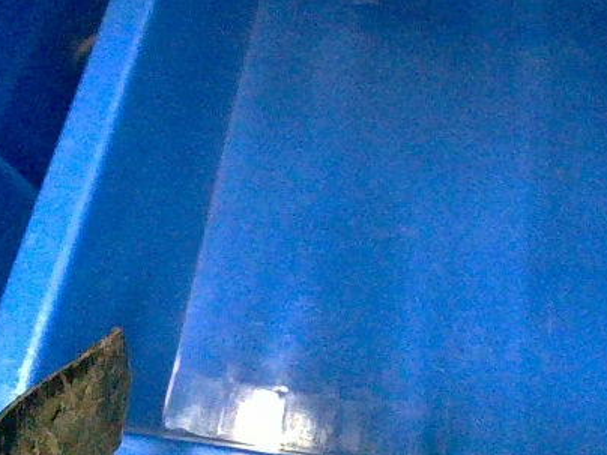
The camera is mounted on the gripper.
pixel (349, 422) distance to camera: 32.6 centimetres
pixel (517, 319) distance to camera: 34.9 centimetres
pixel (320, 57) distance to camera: 43.4 centimetres
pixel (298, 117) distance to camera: 41.1 centimetres
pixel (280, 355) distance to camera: 34.3 centimetres
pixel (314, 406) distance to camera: 33.0 centimetres
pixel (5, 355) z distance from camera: 17.8 centimetres
